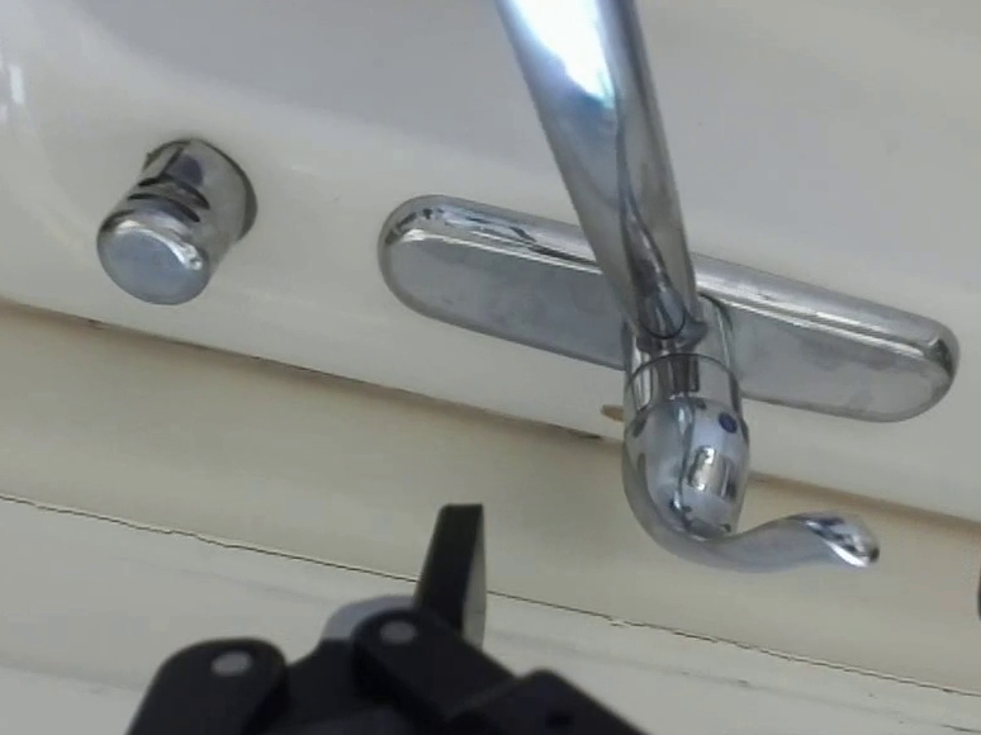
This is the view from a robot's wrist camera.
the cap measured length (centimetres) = 6.8
